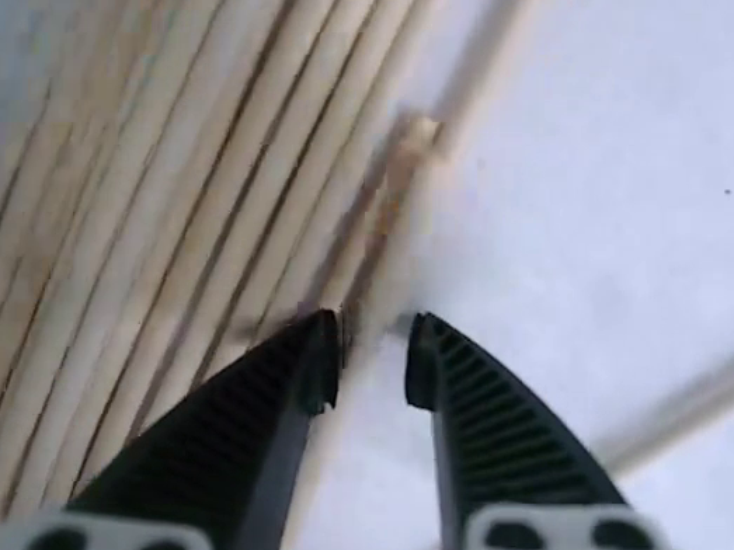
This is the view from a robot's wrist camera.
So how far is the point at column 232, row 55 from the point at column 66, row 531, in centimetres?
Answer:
Around 7.4 centimetres, point to point.
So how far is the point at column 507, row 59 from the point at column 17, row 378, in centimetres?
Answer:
Around 11.2 centimetres, point to point.
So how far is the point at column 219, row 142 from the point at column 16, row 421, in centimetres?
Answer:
Around 7.3 centimetres, point to point.
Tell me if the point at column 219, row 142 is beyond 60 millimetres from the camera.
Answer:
yep
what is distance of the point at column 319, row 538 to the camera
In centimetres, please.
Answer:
Somewhere near 14.6 centimetres.
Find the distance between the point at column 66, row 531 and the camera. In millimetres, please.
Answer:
That's 77 millimetres.
